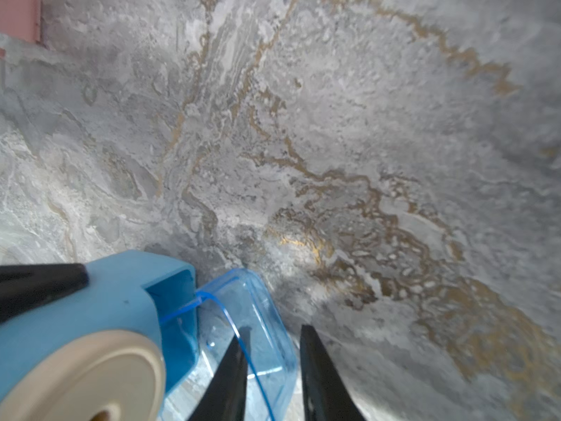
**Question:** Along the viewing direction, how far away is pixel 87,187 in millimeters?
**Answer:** Close to 155 mm.

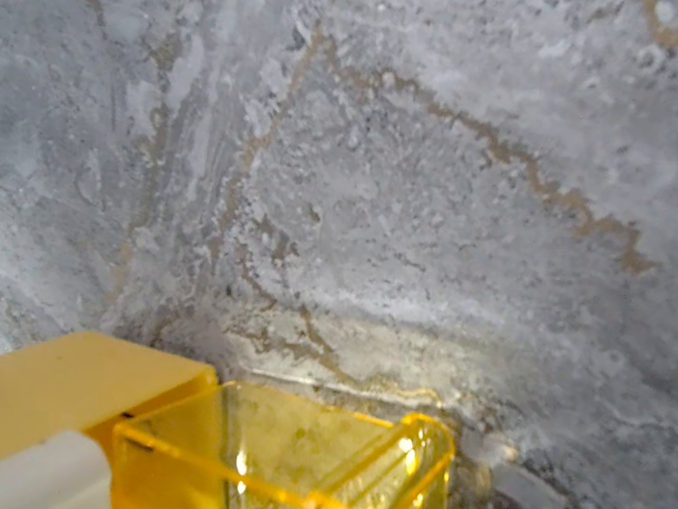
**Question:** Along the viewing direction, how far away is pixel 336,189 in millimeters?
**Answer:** Close to 110 mm.

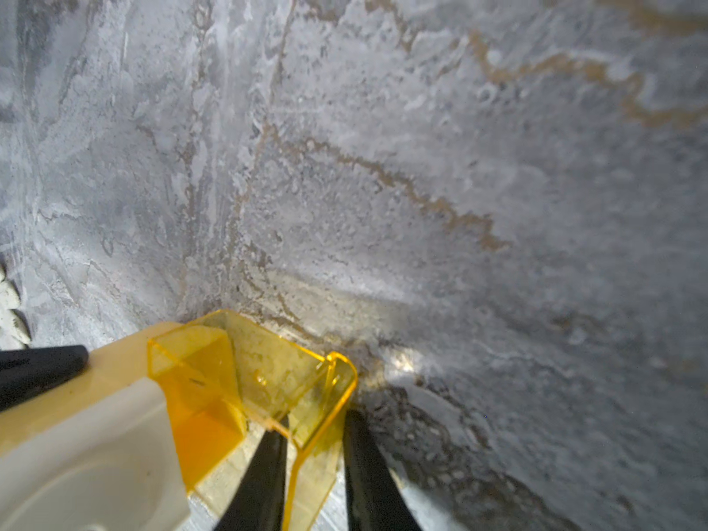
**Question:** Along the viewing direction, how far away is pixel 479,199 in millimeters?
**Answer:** Close to 70 mm.

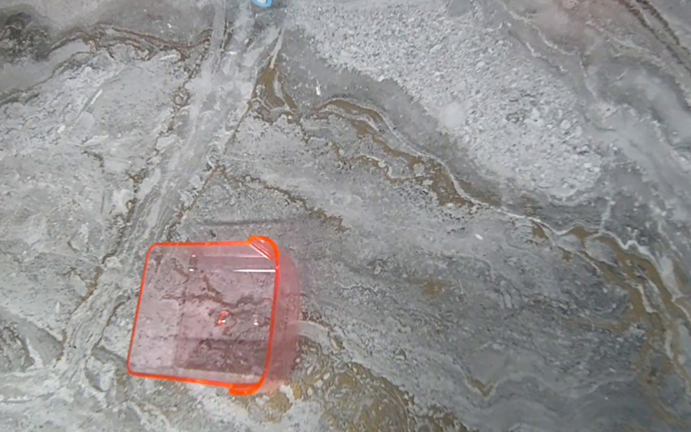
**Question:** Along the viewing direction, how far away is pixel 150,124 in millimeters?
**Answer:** Close to 249 mm.

